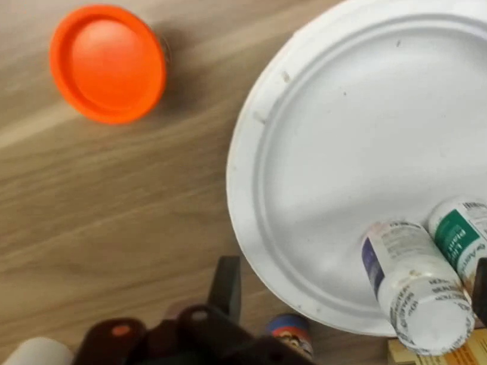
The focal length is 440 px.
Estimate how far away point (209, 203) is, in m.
0.284
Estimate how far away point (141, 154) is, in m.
0.270
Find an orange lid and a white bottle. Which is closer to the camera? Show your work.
Orange lid: at (105, 53), depth ≈ 19.9 cm
White bottle: at (416, 282), depth ≈ 23.0 cm
Depths: 19.9 < 23.0
Closer: orange lid
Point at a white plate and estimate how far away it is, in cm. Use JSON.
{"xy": [424, 102], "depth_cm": 25.7}
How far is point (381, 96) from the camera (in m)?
0.255
